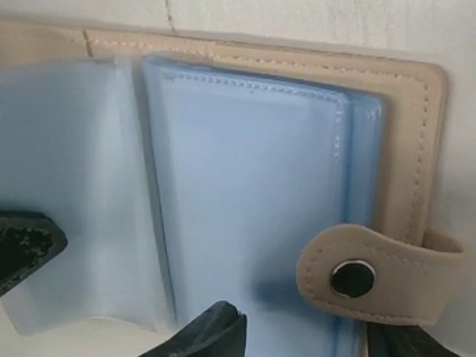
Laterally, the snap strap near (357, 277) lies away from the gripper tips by 0.012 m right.
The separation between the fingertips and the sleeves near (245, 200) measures 0.036 m.
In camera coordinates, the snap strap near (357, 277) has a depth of 0.118 m.
